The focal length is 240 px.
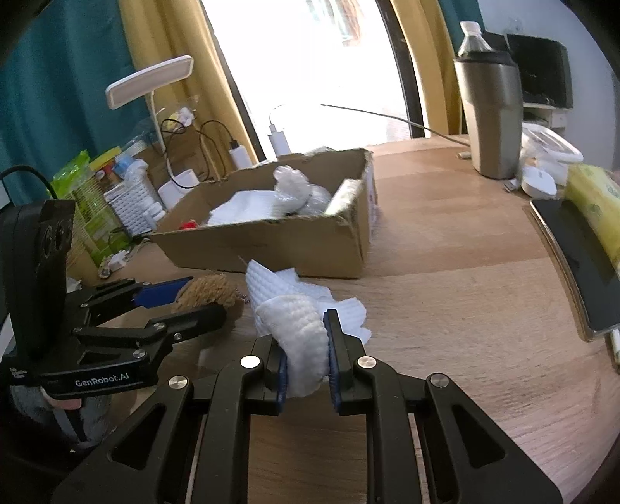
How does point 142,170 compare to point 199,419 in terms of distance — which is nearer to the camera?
point 199,419

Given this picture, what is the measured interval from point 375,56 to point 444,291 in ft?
4.82

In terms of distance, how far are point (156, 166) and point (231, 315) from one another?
0.46 metres

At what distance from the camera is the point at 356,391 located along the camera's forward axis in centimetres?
6.9

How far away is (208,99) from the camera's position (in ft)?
1.59

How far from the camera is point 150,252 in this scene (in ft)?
1.26

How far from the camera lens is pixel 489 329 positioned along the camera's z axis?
0.12m

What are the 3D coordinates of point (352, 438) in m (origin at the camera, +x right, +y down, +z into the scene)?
(0.026, 0.105, 0.104)

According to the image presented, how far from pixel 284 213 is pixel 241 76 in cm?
101.4

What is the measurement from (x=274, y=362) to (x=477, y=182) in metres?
0.30

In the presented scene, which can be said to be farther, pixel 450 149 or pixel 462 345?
pixel 450 149

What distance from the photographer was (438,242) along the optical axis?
191 millimetres

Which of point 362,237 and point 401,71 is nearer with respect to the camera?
point 362,237

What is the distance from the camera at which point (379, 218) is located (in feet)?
0.80

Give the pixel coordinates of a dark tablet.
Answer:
[577,256]

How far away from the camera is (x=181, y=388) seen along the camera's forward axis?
0.06m

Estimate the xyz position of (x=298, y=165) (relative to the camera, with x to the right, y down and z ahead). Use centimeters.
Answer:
(-1.0, -10.3, 26.8)

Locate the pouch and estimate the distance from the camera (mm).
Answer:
(209, 291), 154 mm

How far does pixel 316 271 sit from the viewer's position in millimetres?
200
